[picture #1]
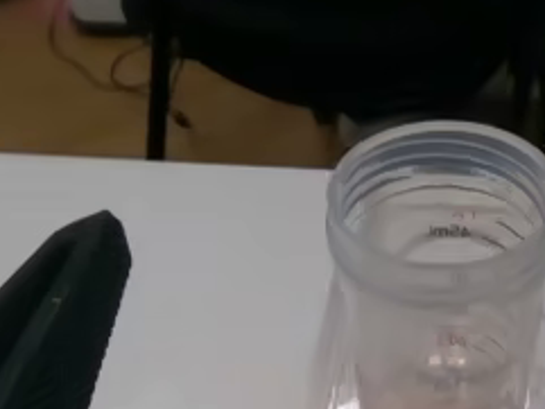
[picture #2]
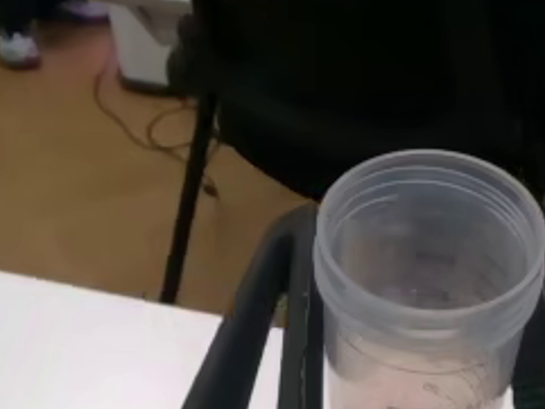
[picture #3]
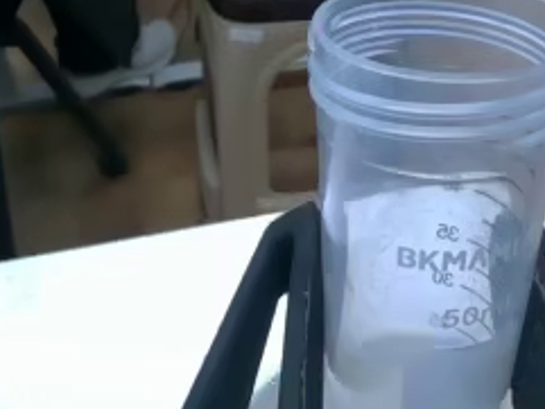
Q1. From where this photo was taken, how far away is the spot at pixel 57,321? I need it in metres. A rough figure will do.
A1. Maybe 0.27 m.

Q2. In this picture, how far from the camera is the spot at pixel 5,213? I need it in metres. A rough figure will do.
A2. Looks like 0.93 m.

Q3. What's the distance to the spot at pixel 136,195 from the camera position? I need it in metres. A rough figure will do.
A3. Maybe 1.39 m.

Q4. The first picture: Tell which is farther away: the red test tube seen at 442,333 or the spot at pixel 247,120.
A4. The spot at pixel 247,120 lies farther out.

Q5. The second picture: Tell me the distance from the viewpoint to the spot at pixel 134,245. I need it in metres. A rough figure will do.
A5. Estimated at 1.58 m.

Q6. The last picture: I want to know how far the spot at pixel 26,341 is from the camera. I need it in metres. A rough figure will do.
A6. I'd say 0.27 m.

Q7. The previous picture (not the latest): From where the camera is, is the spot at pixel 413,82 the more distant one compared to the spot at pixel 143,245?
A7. No

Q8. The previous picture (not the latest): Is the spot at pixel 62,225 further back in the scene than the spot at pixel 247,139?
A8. Yes

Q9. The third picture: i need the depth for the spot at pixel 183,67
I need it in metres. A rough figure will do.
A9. I'd say 1.65 m.

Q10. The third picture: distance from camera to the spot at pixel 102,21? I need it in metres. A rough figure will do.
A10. It's 1.07 m away.

